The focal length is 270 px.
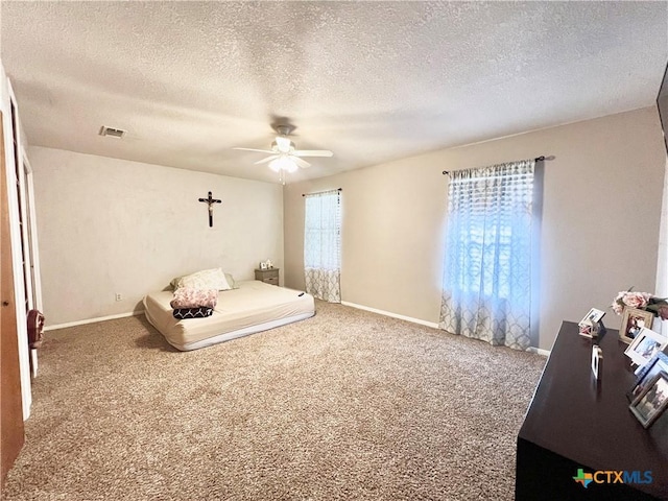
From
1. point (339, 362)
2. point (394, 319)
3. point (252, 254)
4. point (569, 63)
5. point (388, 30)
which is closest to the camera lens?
point (388, 30)

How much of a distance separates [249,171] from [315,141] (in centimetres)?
208

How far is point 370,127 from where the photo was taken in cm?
287

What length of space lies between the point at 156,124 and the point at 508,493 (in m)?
3.97

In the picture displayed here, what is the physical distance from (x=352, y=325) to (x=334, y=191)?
2398mm

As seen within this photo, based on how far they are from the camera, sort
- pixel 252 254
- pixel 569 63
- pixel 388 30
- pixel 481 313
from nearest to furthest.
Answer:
pixel 388 30
pixel 569 63
pixel 481 313
pixel 252 254

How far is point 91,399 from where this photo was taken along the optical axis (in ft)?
7.12

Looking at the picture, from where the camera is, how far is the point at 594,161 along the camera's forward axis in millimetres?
2609

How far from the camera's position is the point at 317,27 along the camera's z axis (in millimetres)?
1480

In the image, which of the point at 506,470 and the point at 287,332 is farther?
the point at 287,332

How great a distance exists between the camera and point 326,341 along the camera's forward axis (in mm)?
3301

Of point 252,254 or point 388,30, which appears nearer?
point 388,30

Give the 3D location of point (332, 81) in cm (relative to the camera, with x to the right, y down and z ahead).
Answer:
(-1, -123, 201)

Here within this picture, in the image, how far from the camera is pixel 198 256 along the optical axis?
500 centimetres

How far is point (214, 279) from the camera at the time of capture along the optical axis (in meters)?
4.57

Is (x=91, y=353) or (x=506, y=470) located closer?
(x=506, y=470)

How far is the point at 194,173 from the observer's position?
4863 millimetres

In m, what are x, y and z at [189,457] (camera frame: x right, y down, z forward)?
(-0.85, 1.22, 1.62)

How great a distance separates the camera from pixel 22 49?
1.66 m

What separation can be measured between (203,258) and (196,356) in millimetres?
2535

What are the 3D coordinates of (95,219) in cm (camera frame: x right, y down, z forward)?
(-346, -45, 399)

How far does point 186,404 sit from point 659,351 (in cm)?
277

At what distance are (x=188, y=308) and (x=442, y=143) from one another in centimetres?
357
